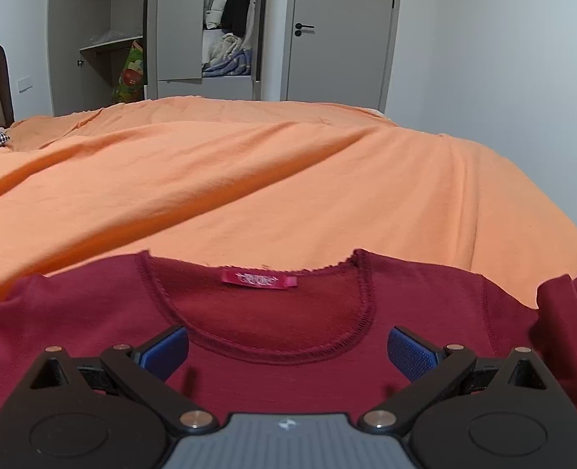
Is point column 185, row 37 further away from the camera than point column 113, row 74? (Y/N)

N

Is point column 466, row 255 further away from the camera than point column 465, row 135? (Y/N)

N

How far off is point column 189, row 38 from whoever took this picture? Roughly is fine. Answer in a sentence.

Point column 189, row 38 has a depth from the camera of 2.1 m.

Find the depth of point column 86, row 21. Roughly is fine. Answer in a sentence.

The distance from the camera to point column 86, row 21 is 2.0 m.

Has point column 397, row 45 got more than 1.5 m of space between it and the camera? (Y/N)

Y

